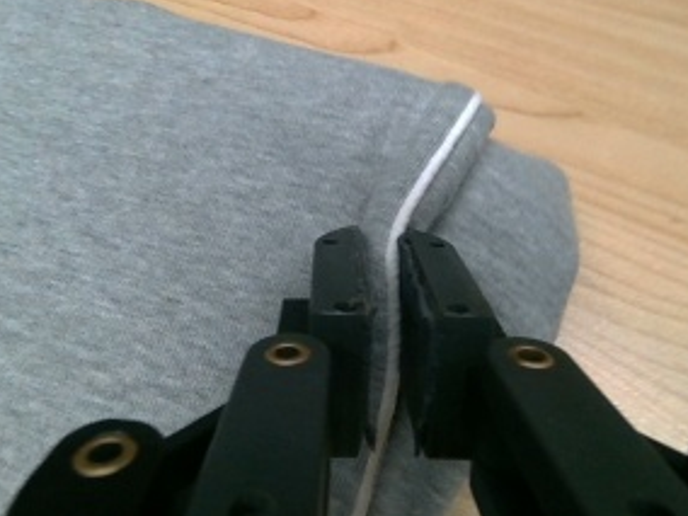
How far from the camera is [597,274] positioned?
0.14m

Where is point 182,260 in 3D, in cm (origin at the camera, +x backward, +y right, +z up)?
(-12.1, -3.7, -0.1)

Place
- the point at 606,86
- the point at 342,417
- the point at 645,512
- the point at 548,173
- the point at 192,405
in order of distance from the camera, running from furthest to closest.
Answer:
1. the point at 606,86
2. the point at 548,173
3. the point at 192,405
4. the point at 342,417
5. the point at 645,512

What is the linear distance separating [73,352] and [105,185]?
4.8 cm

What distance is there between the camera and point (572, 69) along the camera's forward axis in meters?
0.17

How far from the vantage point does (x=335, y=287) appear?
8.2 cm

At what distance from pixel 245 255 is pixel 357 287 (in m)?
0.04

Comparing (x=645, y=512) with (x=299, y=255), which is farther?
(x=299, y=255)

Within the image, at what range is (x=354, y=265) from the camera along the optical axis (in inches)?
3.56

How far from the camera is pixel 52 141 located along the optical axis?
14.6 centimetres

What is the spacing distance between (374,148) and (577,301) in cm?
6.7

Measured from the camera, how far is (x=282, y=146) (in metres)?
0.14

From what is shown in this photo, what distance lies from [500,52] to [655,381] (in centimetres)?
11.5

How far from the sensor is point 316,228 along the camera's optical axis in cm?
12.3

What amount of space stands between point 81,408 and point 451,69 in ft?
0.48

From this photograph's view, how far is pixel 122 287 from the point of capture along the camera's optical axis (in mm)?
117

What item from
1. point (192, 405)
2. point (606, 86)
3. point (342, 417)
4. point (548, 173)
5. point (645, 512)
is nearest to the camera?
point (645, 512)

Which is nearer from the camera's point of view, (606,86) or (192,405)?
(192,405)

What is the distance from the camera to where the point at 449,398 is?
7.7cm

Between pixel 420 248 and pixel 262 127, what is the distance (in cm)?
6.9

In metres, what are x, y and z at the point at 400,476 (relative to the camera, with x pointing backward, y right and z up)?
(-0.091, 0.010, -0.038)

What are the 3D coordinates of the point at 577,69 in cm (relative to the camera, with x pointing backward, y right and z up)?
(-17.5, 7.8, 6.3)

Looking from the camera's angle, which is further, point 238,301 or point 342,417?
point 238,301
